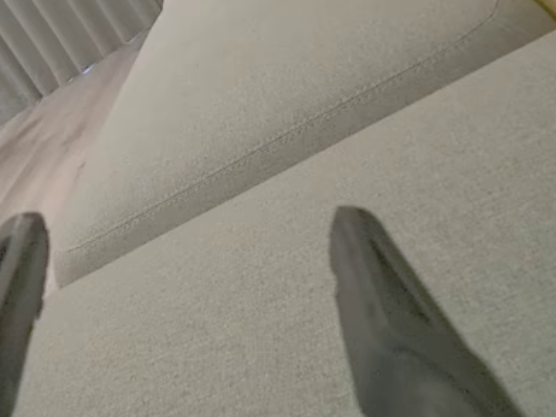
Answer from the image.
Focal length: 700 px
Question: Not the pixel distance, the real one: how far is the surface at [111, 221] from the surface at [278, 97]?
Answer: about 21.5cm

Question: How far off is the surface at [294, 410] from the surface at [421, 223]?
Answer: about 11.0cm

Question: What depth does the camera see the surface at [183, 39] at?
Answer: about 107.1cm

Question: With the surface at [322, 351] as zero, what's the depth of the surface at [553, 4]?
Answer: about 35.6cm

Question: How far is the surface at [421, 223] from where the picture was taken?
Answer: about 34.0cm

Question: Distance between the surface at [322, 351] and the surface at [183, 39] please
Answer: about 84.9cm

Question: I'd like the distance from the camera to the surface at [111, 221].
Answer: about 71.5cm

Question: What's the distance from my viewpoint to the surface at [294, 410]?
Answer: about 28.7cm

